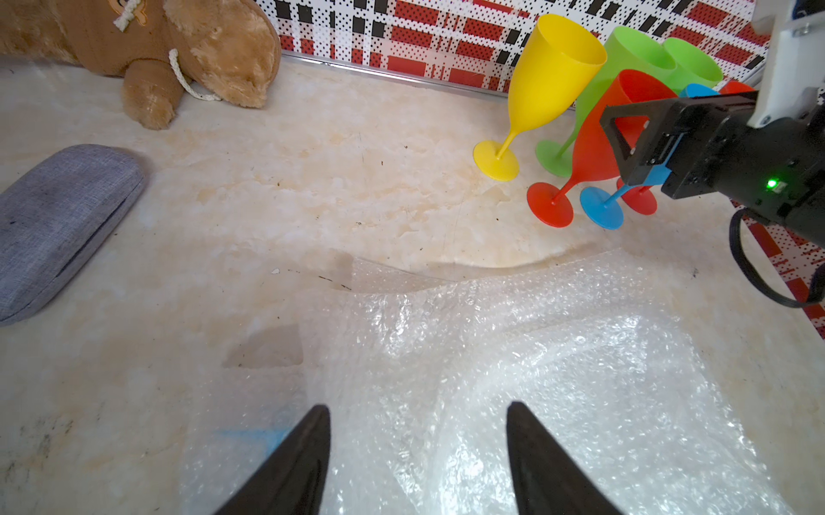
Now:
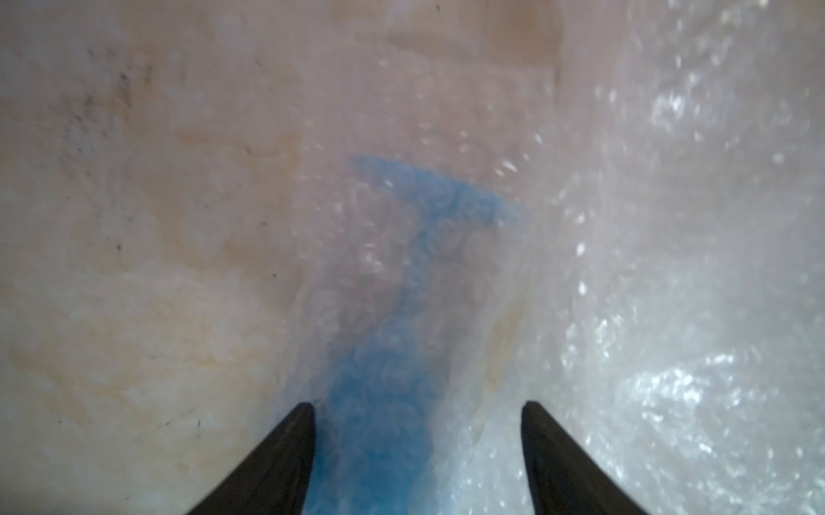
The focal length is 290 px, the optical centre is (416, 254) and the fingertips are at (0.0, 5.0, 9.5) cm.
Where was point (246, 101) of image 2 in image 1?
[147, 417]
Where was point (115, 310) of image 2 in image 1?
out of view
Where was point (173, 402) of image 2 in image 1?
out of view
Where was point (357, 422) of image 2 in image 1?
out of view
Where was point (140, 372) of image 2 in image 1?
out of view
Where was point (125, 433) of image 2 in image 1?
out of view
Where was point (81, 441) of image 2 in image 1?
out of view
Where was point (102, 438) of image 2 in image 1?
out of view
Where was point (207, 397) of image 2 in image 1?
out of view
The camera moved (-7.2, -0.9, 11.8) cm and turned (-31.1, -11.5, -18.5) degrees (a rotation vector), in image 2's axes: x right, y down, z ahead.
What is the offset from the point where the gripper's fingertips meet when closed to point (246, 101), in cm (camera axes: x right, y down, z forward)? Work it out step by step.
Same point in image 1: (147, 417)
Lens distortion: small, but non-square pixels can throw off triangulation
Estimated depth ~ 14.5 cm
Right of the camera ~ -8.5 cm
Down from the camera ~ -7.2 cm
Offset = (right, down, depth) - fingertips = (-8.5, -7.2, 14.5) - (0.0, 5.0, 9.5) = (-8.5, -12.2, 5.0) cm
Between the fingers? no
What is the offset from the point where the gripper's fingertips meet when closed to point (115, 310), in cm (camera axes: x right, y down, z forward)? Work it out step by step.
Same point in image 1: out of view, so can't triangulate
Estimated depth ~ 14.9 cm
Right of the camera ~ -15.5 cm
Down from the camera ~ 2.7 cm
Offset = (right, down, depth) - fingertips = (-15.5, 2.7, 14.9) - (0.0, 5.0, 9.5) = (-15.5, -2.3, 5.4) cm
Between the fingers? no
